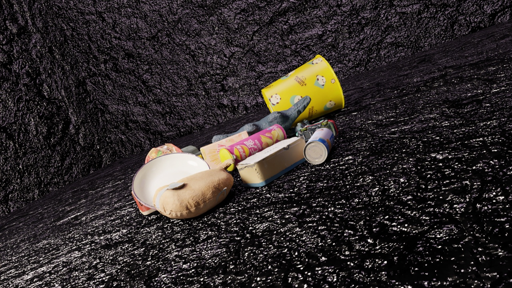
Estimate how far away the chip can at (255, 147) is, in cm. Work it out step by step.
Edges: (222, 162), (282, 126)
Physical size across the view ≈ 21.1 cm
Apparent size = √((282 − 222)² + (162 − 126)²) = 70 px
Focal length ≈ 370 px
Distance from the camera = focal length × physical size ÷ apparent size = 370 × 21.1 ÷ 70 = 111.5 cm
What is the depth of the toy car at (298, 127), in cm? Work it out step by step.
Edges: (287, 135), (308, 121)
Physical size across the view ≈ 8.8 cm
Apparent size = √((308 − 287)² + (135 − 121)²) = 25 px
Distance from the camera = focal length × physical size ÷ apparent size = 370 × 8.8 ÷ 25 = 130.2 cm
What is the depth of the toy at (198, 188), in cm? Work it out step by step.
Edges: (157, 210), (233, 179)
Physical size across the view ≈ 18.0 cm
Apparent size = √((233 − 157)² + (210 − 179)²) = 82 px
Distance from the camera = focal length × physical size ÷ apparent size = 370 × 18.0 ÷ 82 = 81.2 cm
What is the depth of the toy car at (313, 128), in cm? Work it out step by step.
Edges: (296, 134), (336, 126)
Physical size across the view ≈ 11.2 cm
Apparent size = √((336 − 296)² + (134 − 126)²) = 41 px
Distance from the camera = focal length × physical size ÷ apparent size = 370 × 11.2 ÷ 41 = 101.1 cm
